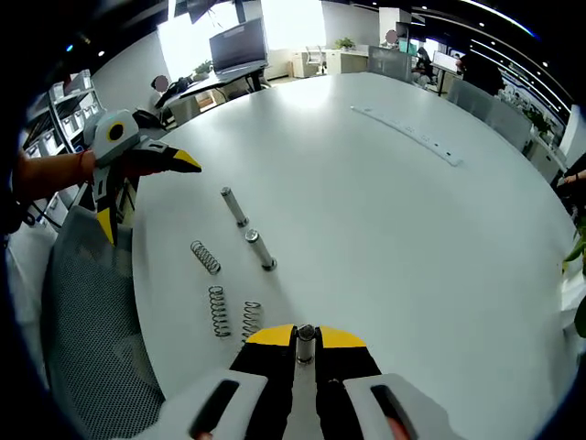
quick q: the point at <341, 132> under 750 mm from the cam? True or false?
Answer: True
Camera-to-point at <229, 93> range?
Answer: Approx. 1757 mm
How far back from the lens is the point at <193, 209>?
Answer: Approx. 265 mm
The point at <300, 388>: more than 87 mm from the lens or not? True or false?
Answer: True
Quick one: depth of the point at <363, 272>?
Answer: Approx. 188 mm
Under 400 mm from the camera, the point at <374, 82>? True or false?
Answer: False
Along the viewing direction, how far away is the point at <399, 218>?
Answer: Approx. 219 mm
